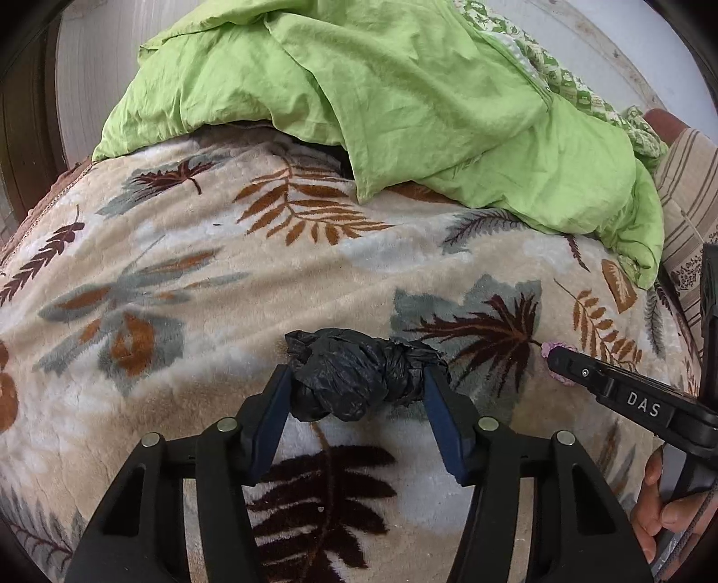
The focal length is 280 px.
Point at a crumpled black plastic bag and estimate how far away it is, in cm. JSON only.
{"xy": [359, 375], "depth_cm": 11.1}
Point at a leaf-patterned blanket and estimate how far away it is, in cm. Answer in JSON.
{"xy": [202, 269], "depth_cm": 16.7}
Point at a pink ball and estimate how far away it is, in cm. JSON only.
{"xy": [548, 347], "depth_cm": 17.6}
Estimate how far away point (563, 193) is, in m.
0.306
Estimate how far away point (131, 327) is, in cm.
12.5
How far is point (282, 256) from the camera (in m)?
0.188
